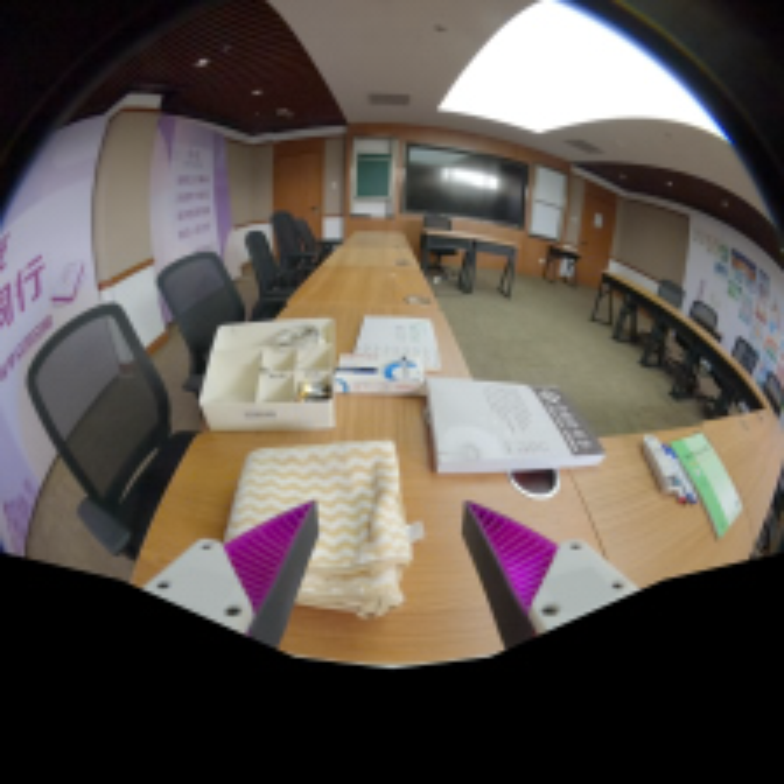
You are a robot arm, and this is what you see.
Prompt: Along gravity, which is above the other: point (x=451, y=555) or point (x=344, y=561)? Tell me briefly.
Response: It's point (x=344, y=561).

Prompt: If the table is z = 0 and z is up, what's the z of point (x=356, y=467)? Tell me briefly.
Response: Its height is 6.4 cm.

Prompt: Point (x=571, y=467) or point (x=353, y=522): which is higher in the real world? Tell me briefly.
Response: Point (x=353, y=522) is higher.

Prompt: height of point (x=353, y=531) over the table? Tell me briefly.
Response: Its height is 5.0 cm.

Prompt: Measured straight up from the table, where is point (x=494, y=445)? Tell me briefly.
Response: Its height is 2.5 cm.

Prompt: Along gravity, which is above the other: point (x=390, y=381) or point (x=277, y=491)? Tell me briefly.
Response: Point (x=277, y=491) is higher.

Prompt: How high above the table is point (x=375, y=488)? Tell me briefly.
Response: It's 5.8 cm up.

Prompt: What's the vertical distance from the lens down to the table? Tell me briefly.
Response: The camera is at 31.8 cm.

